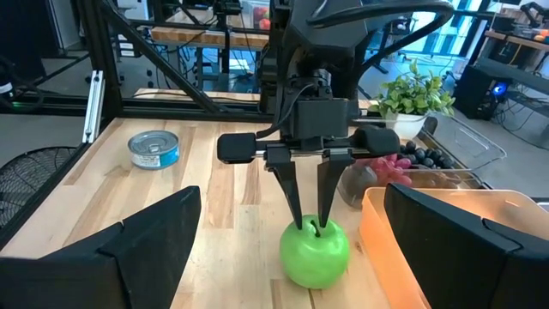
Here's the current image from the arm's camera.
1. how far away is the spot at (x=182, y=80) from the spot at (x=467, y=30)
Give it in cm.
481.3 centimetres
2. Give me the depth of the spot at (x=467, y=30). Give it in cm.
399.9 centimetres
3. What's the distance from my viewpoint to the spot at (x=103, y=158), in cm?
49.8 centimetres
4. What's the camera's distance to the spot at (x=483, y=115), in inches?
121.5 inches
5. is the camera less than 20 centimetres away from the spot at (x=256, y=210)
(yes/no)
no
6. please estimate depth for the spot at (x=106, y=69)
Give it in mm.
570 millimetres
